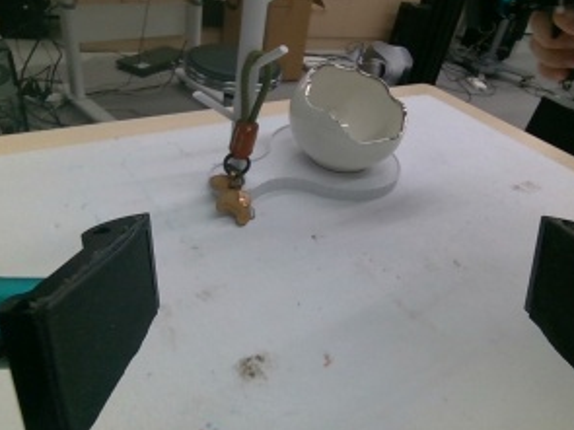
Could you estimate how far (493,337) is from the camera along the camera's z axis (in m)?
0.348

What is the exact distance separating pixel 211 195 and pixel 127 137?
0.150m

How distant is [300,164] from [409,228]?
145 millimetres

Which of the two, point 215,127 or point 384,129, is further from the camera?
point 215,127

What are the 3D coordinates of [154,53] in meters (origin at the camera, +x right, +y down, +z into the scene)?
(-0.726, -0.889, 2.333)

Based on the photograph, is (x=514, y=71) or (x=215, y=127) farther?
(x=514, y=71)

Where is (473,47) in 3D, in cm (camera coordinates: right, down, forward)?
(163.8, -146.7, 362.5)

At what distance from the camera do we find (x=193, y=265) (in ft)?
1.190

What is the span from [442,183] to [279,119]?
0.247 meters

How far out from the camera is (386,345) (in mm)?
326

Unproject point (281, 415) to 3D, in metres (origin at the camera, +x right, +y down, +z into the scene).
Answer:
(-0.004, 0.128, 0.271)

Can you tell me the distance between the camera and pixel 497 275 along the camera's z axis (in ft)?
1.359

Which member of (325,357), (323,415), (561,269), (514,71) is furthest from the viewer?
(514,71)

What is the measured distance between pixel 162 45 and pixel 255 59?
89.62 inches

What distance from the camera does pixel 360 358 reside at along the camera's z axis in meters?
0.313

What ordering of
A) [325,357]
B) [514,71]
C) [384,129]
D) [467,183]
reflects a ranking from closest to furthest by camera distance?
[325,357], [384,129], [467,183], [514,71]

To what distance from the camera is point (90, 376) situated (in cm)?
6.5

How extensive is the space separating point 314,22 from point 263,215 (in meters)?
2.967

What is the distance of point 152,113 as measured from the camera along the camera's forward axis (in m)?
1.936

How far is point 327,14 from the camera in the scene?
305.4cm

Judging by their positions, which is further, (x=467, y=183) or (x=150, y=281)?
(x=467, y=183)

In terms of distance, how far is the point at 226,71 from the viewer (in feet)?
4.170

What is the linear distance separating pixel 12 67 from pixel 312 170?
1.457 m
